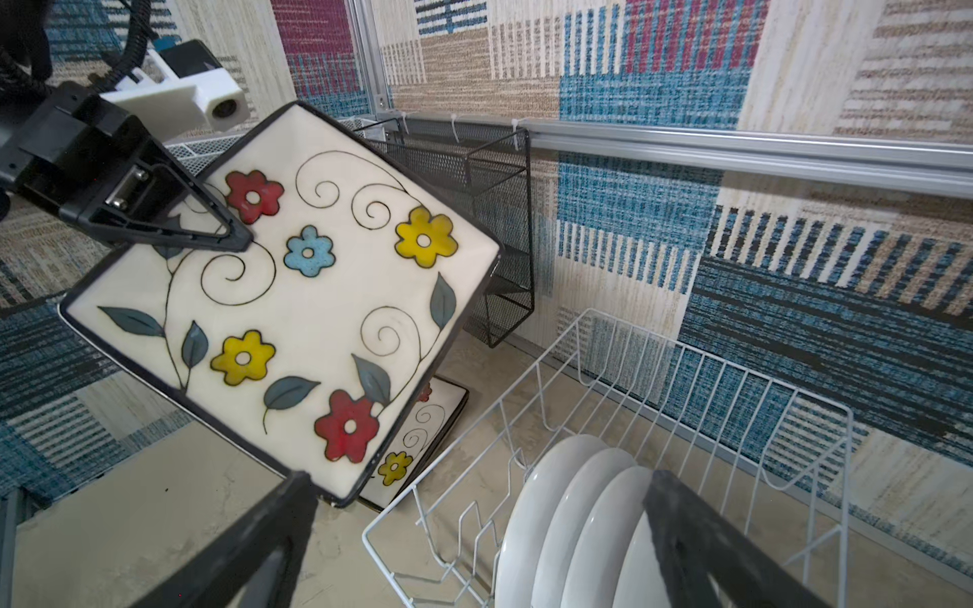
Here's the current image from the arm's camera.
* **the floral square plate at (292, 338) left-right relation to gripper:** left
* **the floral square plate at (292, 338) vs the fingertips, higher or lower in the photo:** higher
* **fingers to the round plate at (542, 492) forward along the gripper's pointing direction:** 0.121 meters
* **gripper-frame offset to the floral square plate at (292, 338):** left: 0.137 meters, down: 0.043 meters, forward: 0.143 meters
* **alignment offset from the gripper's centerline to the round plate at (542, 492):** right: 0.048 meters, down: 0.165 meters
